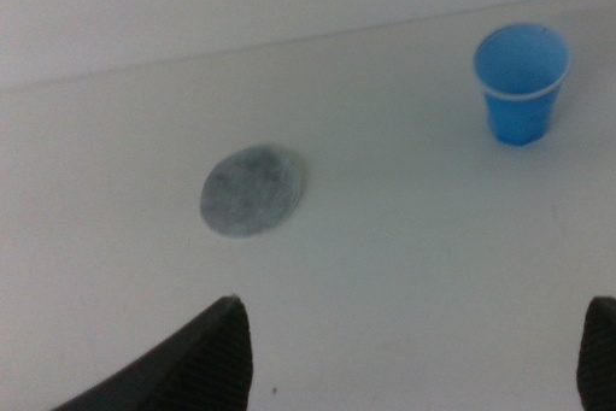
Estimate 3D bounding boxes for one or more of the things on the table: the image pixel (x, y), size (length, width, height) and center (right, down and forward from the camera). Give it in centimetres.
- blue plastic cup: [521, 69], [7.0, 6.6, 7.9], [16.6, -8.5, 41.1] cm

